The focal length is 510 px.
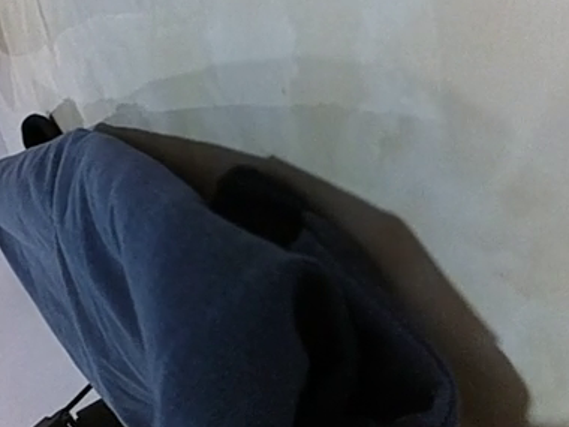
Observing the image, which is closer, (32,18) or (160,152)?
(160,152)

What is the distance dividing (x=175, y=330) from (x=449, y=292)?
41 millimetres

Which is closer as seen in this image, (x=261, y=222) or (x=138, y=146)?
(x=261, y=222)

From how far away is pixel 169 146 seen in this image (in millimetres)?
130

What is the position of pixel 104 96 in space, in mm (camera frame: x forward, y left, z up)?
(158, 59, 38)

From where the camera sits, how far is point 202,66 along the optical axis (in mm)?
99

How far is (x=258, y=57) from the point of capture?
83mm

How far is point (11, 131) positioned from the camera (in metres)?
0.464

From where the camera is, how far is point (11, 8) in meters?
0.244

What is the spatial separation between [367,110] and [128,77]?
89mm

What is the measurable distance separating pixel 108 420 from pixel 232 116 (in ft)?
1.893

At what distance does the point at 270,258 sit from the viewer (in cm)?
7.6

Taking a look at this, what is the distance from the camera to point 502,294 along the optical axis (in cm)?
6.2

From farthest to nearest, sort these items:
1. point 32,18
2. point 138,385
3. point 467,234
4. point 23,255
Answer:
point 23,255 > point 32,18 > point 138,385 > point 467,234

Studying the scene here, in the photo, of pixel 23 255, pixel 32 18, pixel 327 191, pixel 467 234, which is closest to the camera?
pixel 467 234

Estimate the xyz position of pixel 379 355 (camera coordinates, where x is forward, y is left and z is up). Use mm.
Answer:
(74, -14, -22)

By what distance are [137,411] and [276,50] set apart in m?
0.139

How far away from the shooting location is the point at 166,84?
11.6 cm

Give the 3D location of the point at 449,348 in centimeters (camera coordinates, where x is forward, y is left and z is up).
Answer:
(7.5, -2.6, -2.1)

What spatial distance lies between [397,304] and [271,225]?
28mm

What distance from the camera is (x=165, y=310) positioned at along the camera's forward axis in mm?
78

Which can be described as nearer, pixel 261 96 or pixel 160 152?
pixel 261 96

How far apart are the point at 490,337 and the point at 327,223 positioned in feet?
0.110
